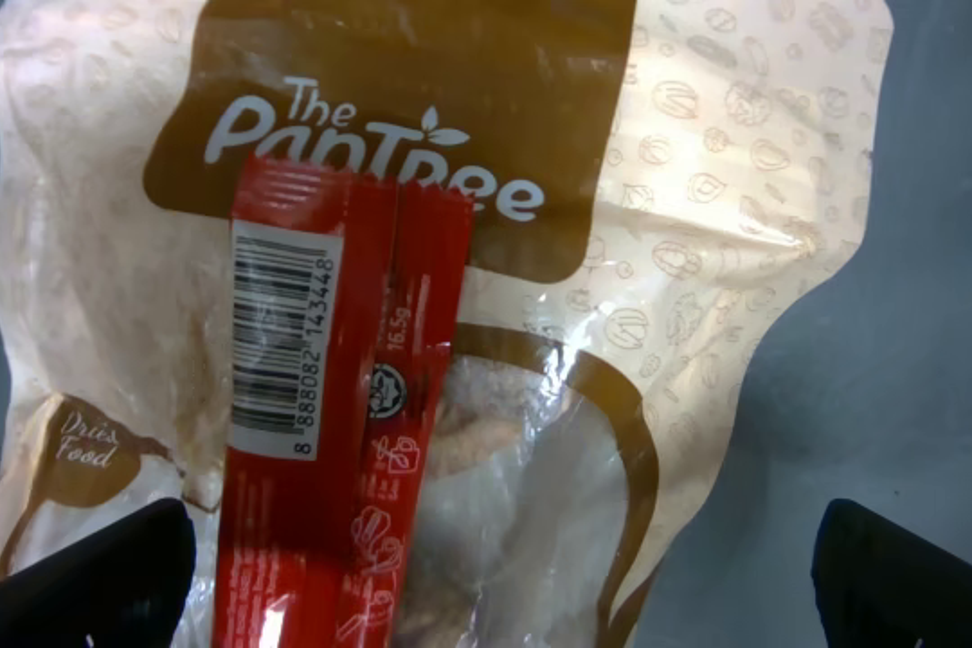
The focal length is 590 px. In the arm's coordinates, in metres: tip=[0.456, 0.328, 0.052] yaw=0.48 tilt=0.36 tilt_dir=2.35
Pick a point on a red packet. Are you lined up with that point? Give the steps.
Red packet: at (315, 215)
Where the gripper would land: (489, 532)
Offset right in the picture ≈ -0.022 m
Offset up in the picture ≈ 0.050 m
Picture right, in the arm's axes = (cos(yaw), sin(yaw)) = (cos(0.48), sin(0.48)) = (0.887, 0.462)
Picture up, in the arm's axes = (-sin(yaw), cos(yaw)) = (-0.462, 0.887)
Move = offset right × picture right + offset up × picture up = -0.022 × (0.887, 0.462) + 0.050 × (-0.462, 0.887) = (-0.043, 0.034) m
Goal = tip + move = (0.456, 0.328) + (-0.043, 0.034) = (0.413, 0.362) m
Length of the move = √((-0.043)² + 0.034²) = 0.055 m
Lined up (within 0.02 m)? 0.055 ≥ 0.02, so no
